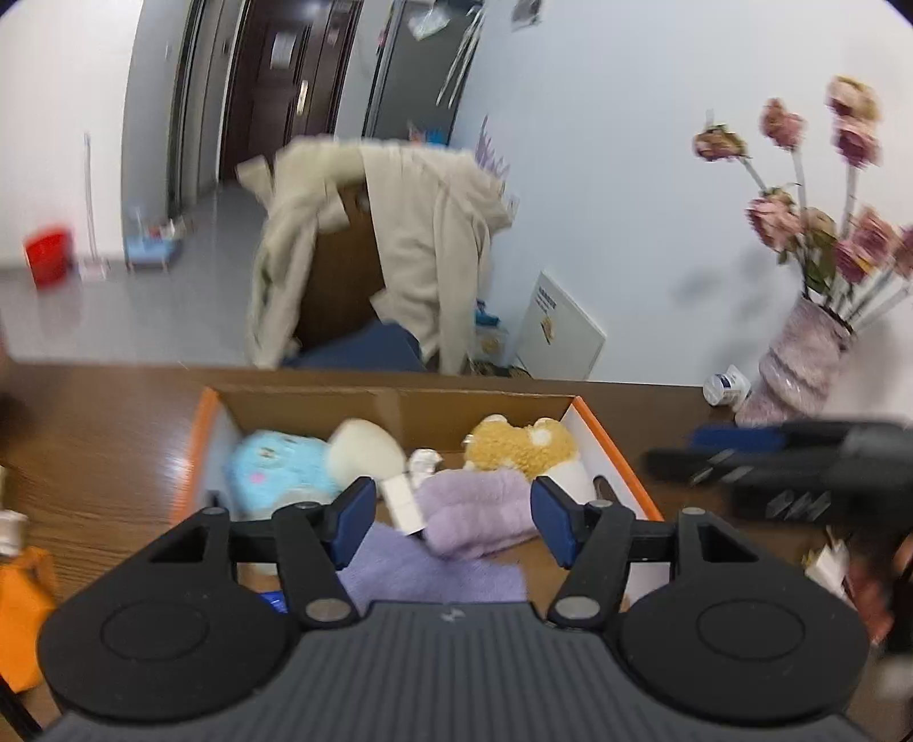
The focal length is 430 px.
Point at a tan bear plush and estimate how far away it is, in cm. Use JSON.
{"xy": [520, 446], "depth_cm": 35.0}
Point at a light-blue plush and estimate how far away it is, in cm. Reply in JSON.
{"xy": [274, 468], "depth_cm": 28.3}
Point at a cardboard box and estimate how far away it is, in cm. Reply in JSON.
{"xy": [400, 408], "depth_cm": 35.1}
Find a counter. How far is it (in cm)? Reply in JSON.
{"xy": [114, 434], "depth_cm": 29.7}
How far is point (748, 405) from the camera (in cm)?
55.3
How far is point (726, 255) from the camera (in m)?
0.695
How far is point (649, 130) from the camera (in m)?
0.866
